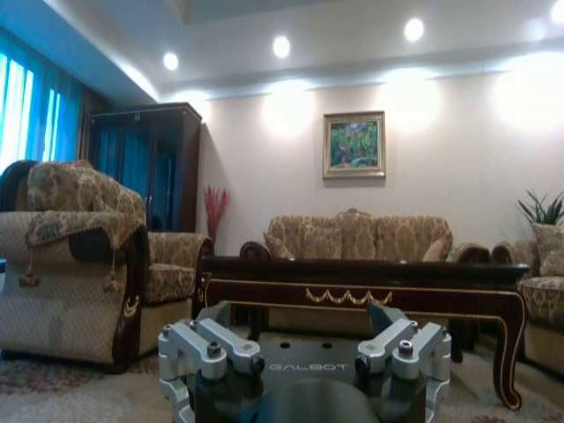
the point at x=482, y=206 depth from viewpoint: 3.3m
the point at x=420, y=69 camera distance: 3.6m
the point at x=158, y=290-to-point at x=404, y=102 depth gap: 1.8m
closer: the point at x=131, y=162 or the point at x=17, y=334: the point at x=17, y=334
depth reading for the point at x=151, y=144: 3.9m
